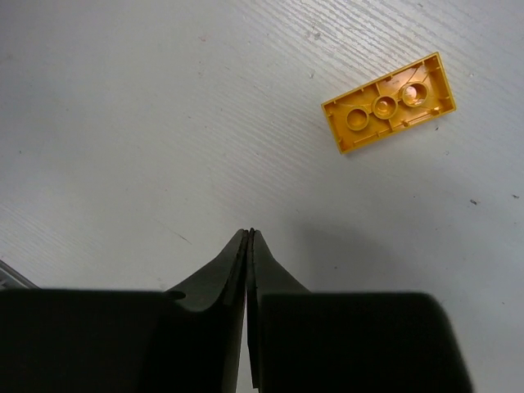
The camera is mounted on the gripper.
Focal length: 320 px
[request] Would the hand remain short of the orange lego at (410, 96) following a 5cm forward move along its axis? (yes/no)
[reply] Yes
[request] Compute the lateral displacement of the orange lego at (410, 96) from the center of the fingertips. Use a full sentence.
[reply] Centering the tool tip on the orange lego at (410, 96) calls for a sideways translation of 8.7cm right.
